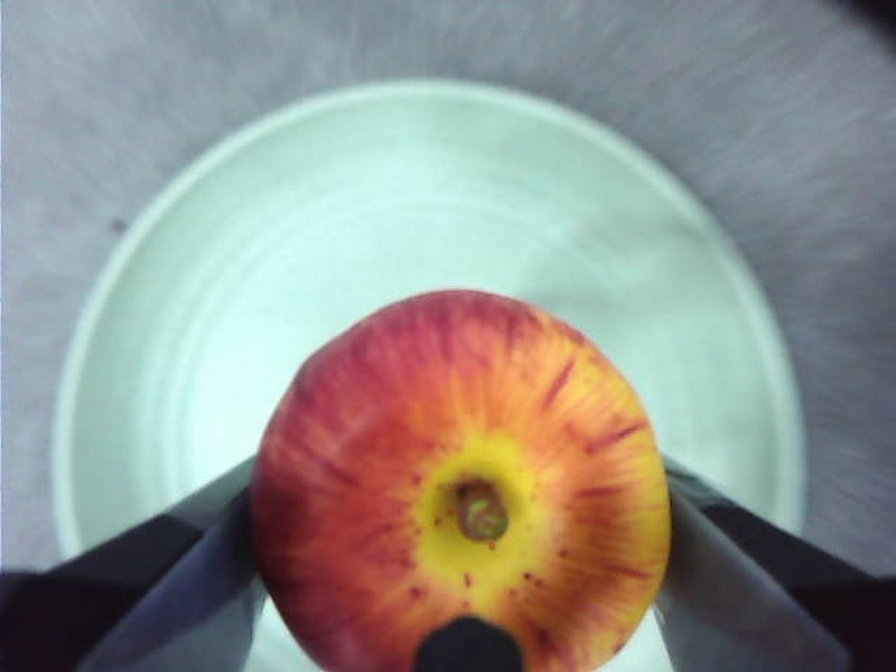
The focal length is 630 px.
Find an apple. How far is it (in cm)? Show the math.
Position in the image: (458, 465)
Opposite edges: (252, 480), (664, 480)
Apparent size = 664 - 252 = 412 px
True size: about 6.2 cm
Depth = focal length * true size / apparent size = 630 * 6.2 / 412 = 9.5 cm
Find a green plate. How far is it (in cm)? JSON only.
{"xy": [368, 196], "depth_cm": 20.9}
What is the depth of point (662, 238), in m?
0.194
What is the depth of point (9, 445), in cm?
21.5
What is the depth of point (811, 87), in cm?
19.5
